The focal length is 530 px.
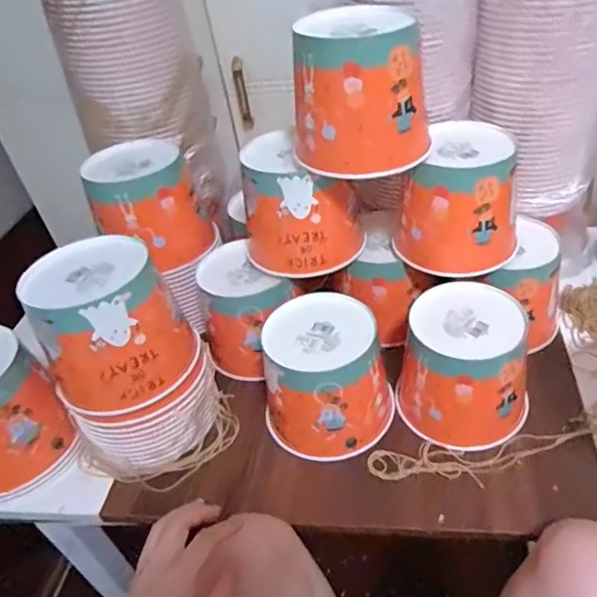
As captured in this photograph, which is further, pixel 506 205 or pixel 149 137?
pixel 149 137

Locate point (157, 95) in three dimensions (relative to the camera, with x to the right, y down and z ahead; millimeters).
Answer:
(-193, -282, 773)

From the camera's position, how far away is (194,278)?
71.0cm

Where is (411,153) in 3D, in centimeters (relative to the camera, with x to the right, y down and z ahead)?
(12.3, -15.6, 57.2)

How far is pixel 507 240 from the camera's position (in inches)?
24.96

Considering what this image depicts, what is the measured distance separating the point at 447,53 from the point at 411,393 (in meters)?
0.404

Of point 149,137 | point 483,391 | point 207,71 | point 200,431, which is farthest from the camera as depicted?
point 207,71

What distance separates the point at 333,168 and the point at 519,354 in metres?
0.284

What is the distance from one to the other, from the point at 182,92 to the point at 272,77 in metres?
0.196

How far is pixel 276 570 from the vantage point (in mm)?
502

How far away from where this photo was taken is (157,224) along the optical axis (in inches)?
28.06

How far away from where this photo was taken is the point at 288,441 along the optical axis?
636 mm

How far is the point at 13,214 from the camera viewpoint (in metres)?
1.232

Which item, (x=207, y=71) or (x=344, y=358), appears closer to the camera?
(x=344, y=358)

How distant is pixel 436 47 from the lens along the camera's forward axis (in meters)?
0.609

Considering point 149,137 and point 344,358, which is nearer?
point 344,358

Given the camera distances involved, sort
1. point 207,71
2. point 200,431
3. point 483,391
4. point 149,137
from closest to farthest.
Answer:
1. point 483,391
2. point 200,431
3. point 149,137
4. point 207,71

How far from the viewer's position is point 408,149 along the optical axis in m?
0.568

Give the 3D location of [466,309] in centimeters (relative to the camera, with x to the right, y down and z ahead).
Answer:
(19.5, 1.3, 60.0)

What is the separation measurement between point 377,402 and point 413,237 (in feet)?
0.668

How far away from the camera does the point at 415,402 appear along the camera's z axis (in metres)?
0.604

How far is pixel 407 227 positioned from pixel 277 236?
159mm

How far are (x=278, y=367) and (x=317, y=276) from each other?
0.150m
